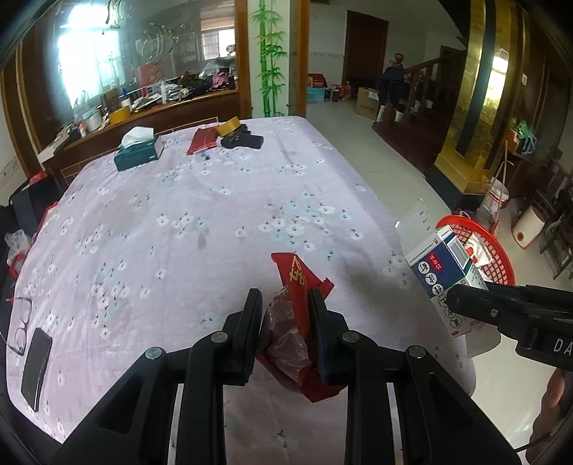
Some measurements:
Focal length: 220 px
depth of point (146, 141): 49.0 centimeters.
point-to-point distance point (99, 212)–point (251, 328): 52.3 centimeters.
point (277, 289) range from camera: 27.3 centimeters.
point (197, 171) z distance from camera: 46.4 centimeters.
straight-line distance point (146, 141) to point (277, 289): 55.5 centimeters.
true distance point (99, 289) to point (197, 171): 33.1 centimeters.
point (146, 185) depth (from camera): 43.6 centimeters.
